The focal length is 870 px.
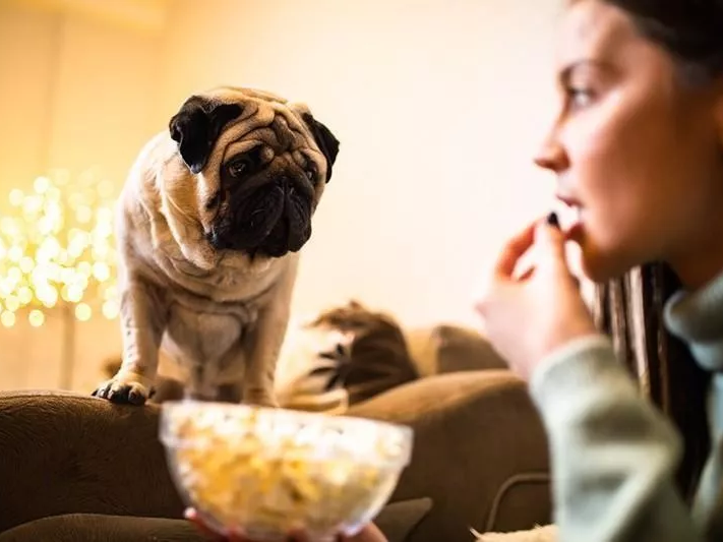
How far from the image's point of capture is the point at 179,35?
2.88 meters

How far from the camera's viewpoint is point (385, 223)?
84.6 inches

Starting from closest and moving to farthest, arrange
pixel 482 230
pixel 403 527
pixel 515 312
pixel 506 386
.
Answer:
pixel 515 312 < pixel 403 527 < pixel 506 386 < pixel 482 230

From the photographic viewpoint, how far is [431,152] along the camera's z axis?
208 centimetres

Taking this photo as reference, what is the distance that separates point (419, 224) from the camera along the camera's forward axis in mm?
2100

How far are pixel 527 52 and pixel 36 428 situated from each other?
4.44 ft

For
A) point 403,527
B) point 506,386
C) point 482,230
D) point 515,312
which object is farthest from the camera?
point 482,230

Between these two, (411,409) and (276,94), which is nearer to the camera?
(276,94)

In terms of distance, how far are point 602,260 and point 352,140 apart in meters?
1.38

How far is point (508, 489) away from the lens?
1400mm

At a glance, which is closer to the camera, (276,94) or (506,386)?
(276,94)

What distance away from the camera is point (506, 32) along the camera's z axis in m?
1.94

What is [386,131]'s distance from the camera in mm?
2116

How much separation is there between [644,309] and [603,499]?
16.8 inches

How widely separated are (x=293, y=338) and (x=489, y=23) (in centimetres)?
85

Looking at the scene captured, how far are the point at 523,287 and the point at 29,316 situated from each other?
2.57m

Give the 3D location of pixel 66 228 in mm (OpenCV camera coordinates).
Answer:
(-983, -142, 2877)

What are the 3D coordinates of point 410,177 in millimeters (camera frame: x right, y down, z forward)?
(118, -227, 2110)

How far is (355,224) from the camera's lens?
2131 millimetres

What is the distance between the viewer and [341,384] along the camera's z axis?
1.59 metres

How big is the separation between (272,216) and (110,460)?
0.33m

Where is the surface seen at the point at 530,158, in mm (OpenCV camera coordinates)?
(360, -241, 1857)
